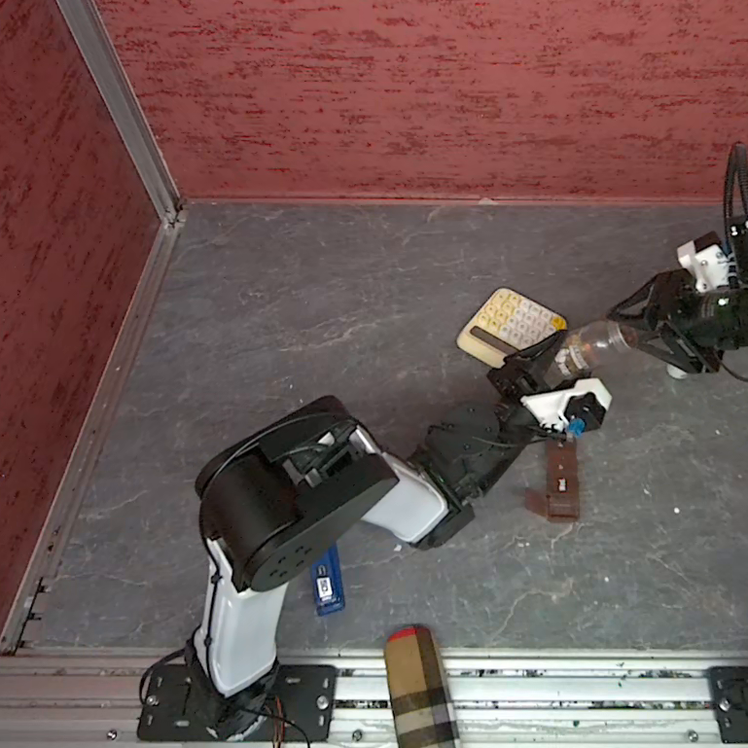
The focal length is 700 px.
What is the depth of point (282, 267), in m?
1.16
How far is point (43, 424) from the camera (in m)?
0.93
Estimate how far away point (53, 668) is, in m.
0.80
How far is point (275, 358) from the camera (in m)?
1.05
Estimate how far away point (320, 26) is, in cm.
99.9
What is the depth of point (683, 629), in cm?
81.2
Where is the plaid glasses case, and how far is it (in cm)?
(424, 709), 72.6 cm
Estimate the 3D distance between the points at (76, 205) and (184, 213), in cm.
26.1
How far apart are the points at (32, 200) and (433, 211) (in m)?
0.60
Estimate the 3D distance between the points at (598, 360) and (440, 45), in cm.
51.8
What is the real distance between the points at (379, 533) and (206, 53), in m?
0.72
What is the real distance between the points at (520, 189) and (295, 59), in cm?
43.9
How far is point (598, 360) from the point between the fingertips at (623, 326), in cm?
4.8
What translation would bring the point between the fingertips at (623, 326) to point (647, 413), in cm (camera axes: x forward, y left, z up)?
18.6, -7.2, -13.7
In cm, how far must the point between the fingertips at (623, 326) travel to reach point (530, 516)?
28.0
